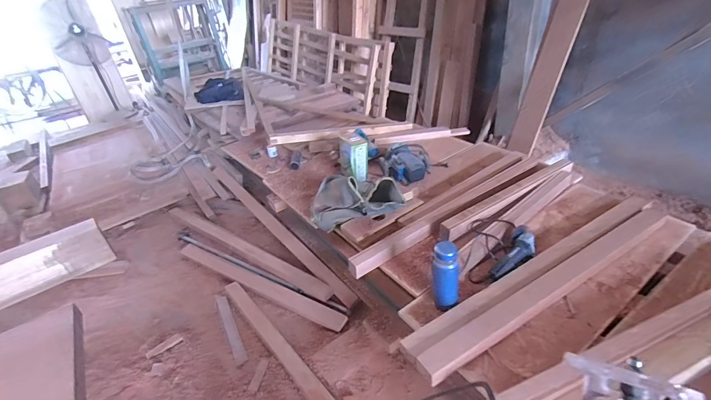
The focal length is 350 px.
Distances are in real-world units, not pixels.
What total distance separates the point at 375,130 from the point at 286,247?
3.197 feet

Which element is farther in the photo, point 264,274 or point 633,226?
point 264,274

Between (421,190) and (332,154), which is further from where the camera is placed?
(332,154)

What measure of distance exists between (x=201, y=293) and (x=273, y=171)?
842 mm

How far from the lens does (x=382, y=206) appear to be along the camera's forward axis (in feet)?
5.04

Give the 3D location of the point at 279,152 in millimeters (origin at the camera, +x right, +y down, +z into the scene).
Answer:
(-512, -319, 2370)

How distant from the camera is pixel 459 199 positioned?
1.60 metres

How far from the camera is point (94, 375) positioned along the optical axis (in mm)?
1696

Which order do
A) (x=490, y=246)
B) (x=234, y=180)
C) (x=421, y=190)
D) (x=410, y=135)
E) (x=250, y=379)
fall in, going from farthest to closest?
(x=234, y=180) → (x=410, y=135) → (x=421, y=190) → (x=250, y=379) → (x=490, y=246)

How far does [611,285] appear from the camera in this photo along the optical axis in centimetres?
125.3

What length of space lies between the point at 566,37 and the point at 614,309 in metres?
1.59

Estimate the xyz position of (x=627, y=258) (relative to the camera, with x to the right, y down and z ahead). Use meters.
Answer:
(1.038, 0.223, 1.346)

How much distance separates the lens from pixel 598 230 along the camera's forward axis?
139.1 centimetres

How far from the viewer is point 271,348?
5.503 feet

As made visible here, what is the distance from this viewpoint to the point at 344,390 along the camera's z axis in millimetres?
1531

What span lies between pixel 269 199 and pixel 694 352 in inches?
74.26

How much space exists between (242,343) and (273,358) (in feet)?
0.71

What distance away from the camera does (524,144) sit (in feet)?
8.24

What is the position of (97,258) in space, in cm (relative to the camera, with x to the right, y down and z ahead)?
(-83.3, 19.0, 114.1)

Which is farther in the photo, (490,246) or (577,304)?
(490,246)

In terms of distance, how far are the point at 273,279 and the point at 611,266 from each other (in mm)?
1639

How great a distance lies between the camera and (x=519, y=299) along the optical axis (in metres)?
1.19

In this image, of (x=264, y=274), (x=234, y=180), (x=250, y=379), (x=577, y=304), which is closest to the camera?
(x=577, y=304)
